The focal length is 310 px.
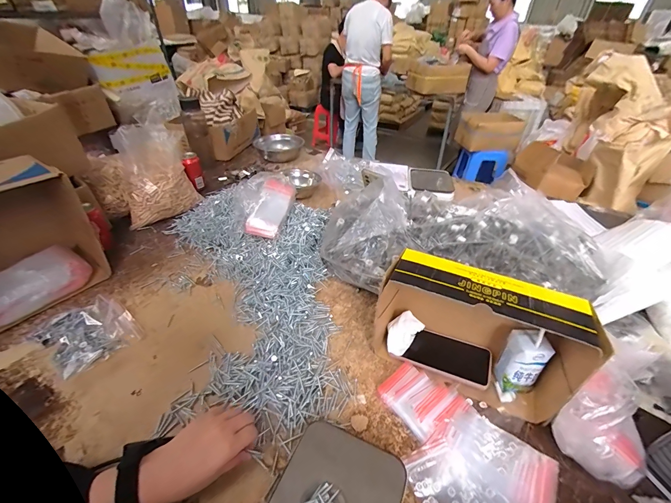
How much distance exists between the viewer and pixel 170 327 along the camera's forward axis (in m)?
0.59

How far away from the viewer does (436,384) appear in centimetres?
49.1

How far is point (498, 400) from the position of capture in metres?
0.49

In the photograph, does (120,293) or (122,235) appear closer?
(120,293)

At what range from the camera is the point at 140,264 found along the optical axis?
2.389 ft

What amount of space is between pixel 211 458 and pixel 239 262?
42.0cm

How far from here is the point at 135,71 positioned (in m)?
1.29

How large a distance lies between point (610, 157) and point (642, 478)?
2.06 metres

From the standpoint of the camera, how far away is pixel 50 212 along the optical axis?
1.909 feet

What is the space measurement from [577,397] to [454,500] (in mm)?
210

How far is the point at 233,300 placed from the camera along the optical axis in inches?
24.90

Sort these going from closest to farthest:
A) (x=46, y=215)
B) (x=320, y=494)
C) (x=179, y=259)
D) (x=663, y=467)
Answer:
(x=320, y=494)
(x=663, y=467)
(x=46, y=215)
(x=179, y=259)

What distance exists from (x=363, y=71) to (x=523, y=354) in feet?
8.86

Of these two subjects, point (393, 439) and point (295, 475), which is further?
point (393, 439)

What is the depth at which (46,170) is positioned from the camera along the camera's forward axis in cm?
53.9

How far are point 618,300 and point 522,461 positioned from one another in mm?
368

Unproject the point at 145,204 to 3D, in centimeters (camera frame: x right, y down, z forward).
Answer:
(-51.3, -12.6, 82.7)

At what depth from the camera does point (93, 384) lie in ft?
1.60

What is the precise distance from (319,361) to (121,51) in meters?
1.43

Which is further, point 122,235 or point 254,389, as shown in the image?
point 122,235

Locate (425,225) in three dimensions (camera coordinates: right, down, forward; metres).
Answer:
(0.183, -0.054, 0.625)

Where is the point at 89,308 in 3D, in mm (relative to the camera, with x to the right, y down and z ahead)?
(-463, 108, 576)

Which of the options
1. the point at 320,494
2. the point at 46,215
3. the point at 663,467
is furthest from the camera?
the point at 46,215
